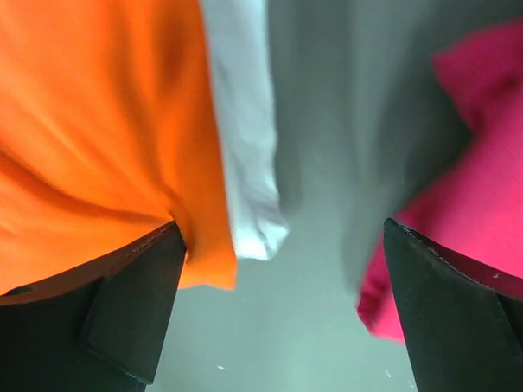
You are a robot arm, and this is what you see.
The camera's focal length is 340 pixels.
Does a rightward nudge carry the orange t-shirt at <110, 157> toward the centre or away from the centre of the image?
1) toward the centre 2) away from the centre
1
Dragging the orange t-shirt at <110, 157> to the left in the image: away from the centre or toward the centre?
1) away from the centre 2) toward the centre
1
